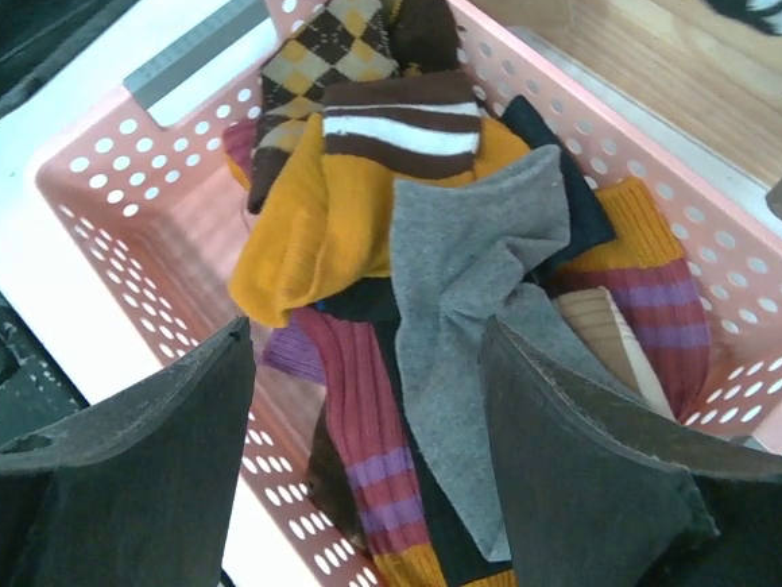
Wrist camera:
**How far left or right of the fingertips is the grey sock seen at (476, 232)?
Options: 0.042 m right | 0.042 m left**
0.042 m right

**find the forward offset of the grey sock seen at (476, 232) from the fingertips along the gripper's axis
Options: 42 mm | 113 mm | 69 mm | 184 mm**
69 mm

